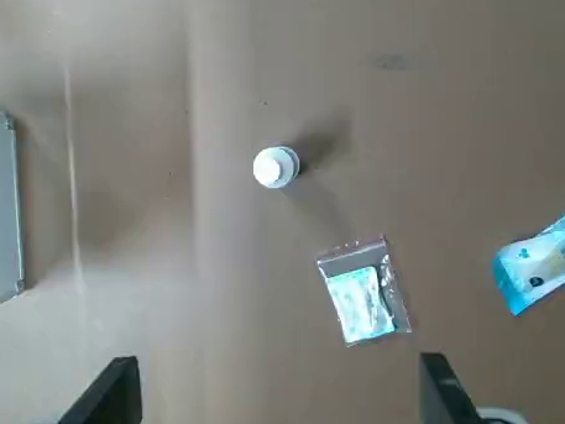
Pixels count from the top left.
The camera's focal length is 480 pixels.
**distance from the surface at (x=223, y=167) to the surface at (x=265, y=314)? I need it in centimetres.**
As the crow flies, the surface at (x=223, y=167) to the surface at (x=265, y=314) is 19.8 cm.

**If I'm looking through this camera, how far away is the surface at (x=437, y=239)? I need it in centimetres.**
The camera's distance to the surface at (x=437, y=239) comes out to 57.8 cm.

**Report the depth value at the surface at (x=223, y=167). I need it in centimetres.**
The camera sees the surface at (x=223, y=167) at a depth of 61.0 cm.

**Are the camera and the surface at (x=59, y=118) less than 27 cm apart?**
No

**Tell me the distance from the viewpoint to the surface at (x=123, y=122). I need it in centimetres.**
As far as I can tell, the surface at (x=123, y=122) is 62.4 cm from the camera.

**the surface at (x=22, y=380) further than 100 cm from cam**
No

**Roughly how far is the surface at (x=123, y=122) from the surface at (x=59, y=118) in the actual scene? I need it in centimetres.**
The real-world distance between the surface at (x=123, y=122) and the surface at (x=59, y=118) is approximately 8.8 cm.

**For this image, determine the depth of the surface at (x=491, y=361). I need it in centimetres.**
From the lens, the surface at (x=491, y=361) is about 59.0 cm away.

